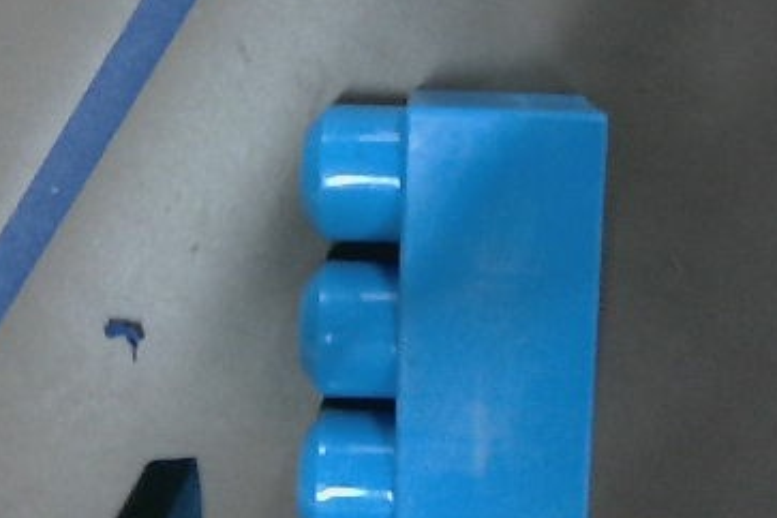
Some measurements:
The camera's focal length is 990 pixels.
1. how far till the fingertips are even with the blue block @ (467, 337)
2.7 cm.
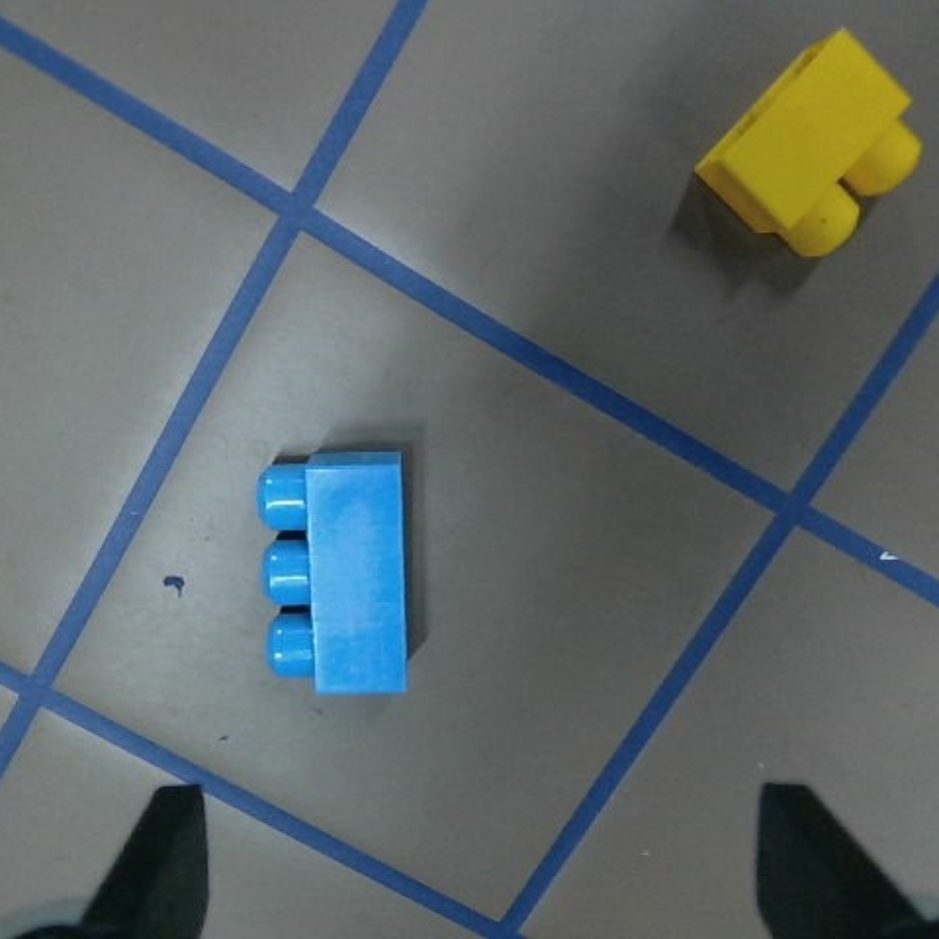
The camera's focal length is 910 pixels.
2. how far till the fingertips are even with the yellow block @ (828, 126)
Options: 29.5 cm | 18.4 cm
18.4 cm
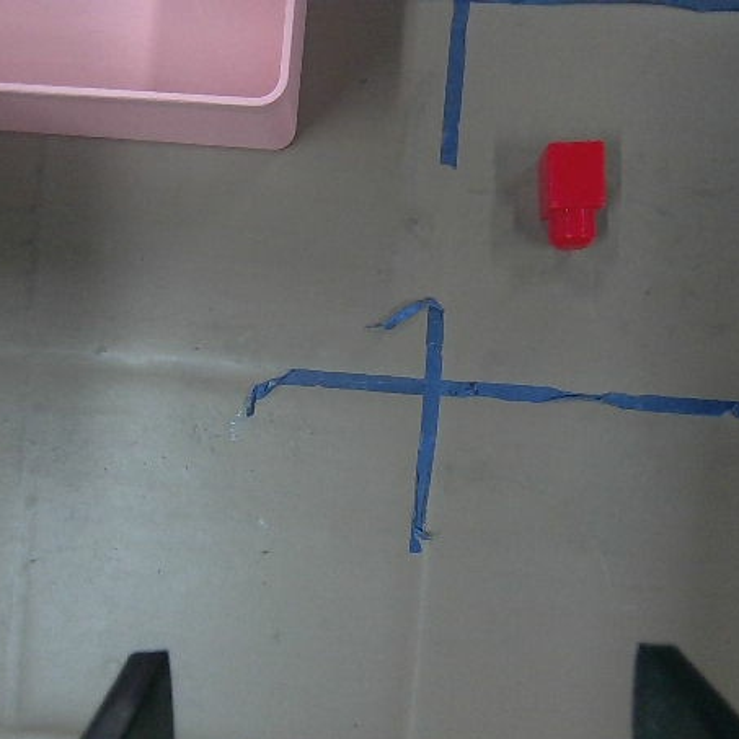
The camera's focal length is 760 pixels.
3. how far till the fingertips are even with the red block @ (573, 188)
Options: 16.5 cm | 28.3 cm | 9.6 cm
28.3 cm
